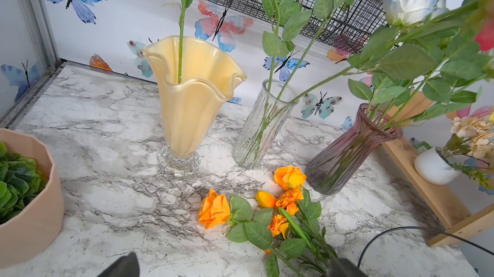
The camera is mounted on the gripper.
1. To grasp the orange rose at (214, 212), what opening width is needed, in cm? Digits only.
5.3
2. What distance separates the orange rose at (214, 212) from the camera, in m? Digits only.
0.359
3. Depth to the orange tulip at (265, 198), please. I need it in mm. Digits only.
428
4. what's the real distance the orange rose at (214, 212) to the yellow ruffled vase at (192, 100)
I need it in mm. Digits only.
184
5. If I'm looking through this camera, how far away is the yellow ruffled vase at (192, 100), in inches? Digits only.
11.2
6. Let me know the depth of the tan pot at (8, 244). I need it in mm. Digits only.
225
